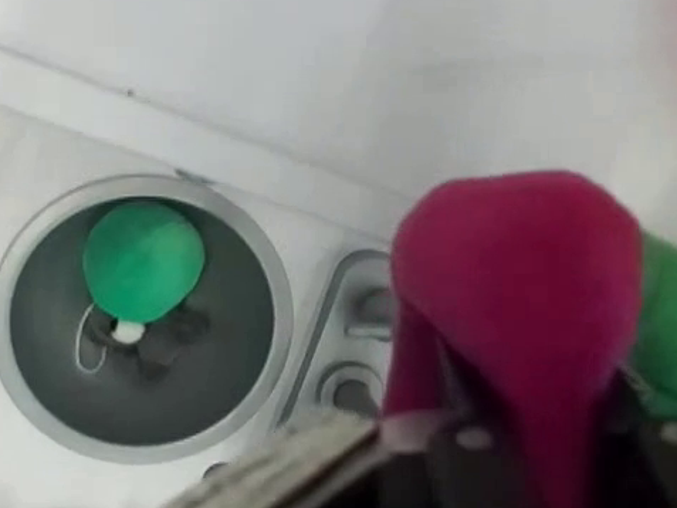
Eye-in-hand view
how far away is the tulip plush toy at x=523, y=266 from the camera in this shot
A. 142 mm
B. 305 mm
A
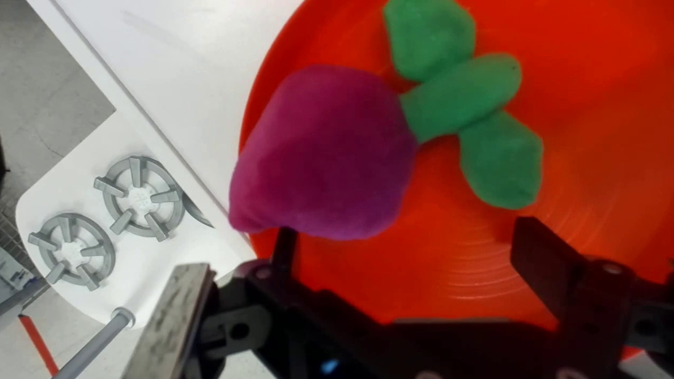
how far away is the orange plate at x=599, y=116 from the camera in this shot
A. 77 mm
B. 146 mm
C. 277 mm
B
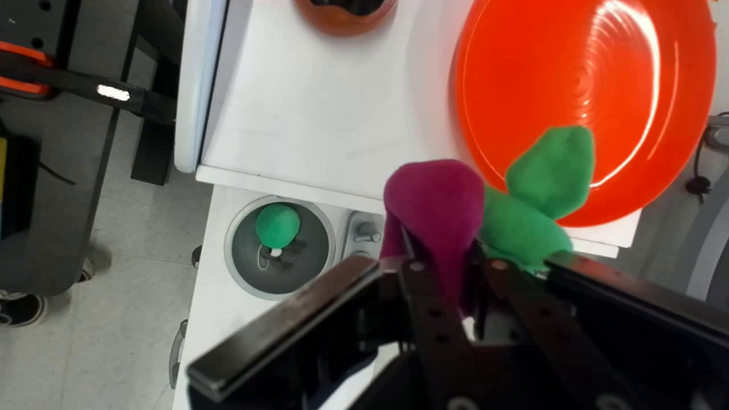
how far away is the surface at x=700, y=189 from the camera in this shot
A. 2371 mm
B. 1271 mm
B
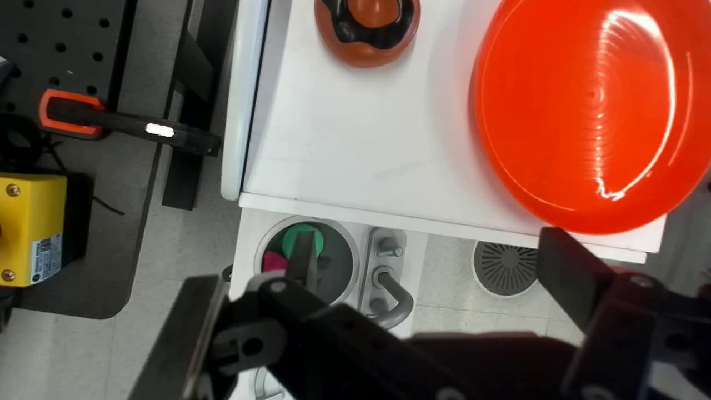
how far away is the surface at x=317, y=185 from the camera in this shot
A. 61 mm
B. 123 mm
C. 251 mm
C
